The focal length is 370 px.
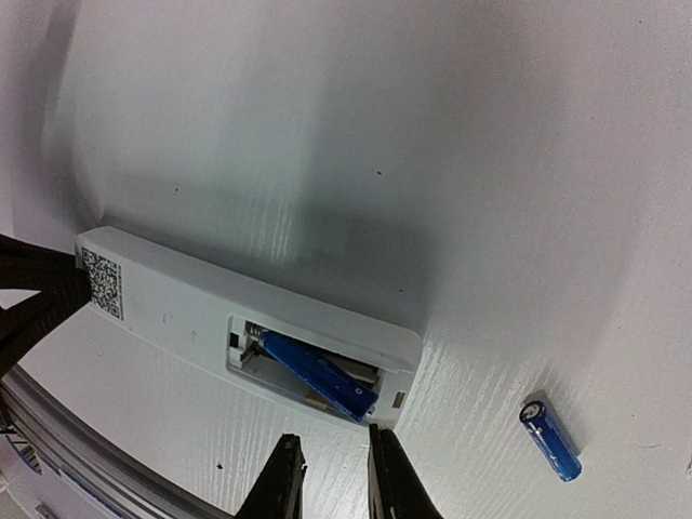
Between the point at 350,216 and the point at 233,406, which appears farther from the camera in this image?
the point at 233,406

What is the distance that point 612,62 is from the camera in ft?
0.26

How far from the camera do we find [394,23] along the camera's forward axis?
94 millimetres

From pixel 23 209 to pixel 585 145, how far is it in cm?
27.6

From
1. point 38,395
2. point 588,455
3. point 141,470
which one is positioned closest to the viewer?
point 588,455

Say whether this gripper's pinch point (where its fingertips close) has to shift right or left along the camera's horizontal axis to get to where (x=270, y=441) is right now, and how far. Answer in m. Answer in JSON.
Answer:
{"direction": "left", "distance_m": 0.030}

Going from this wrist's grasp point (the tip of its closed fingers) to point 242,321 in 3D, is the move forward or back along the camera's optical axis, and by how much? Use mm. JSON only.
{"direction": "forward", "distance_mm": 19}

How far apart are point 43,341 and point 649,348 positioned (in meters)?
0.33

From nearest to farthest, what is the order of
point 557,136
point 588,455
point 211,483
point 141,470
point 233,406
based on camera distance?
point 557,136
point 588,455
point 233,406
point 211,483
point 141,470

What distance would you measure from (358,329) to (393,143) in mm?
57

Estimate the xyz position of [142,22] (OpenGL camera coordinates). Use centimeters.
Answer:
(-8.0, 9.7, -11.5)

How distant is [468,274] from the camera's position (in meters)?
0.11

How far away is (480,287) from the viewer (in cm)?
10.9

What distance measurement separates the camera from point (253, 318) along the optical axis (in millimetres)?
111

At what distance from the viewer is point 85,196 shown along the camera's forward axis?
5.80 inches

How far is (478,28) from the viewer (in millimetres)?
88

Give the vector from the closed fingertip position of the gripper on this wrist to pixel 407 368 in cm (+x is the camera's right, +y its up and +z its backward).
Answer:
(2.1, 2.1, -1.0)

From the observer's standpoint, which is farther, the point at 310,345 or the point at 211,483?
the point at 211,483

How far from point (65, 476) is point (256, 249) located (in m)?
0.33

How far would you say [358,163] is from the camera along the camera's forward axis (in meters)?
0.11

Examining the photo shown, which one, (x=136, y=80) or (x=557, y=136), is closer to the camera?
(x=557, y=136)

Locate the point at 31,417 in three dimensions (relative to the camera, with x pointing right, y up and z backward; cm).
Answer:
(-27.2, -14.0, -23.1)

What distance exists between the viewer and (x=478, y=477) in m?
0.13

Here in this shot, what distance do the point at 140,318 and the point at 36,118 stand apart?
13.7cm

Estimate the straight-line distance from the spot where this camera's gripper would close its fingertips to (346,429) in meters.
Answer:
0.05

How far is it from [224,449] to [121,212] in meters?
0.12

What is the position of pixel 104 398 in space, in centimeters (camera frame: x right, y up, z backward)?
(-14.6, -8.6, -19.0)
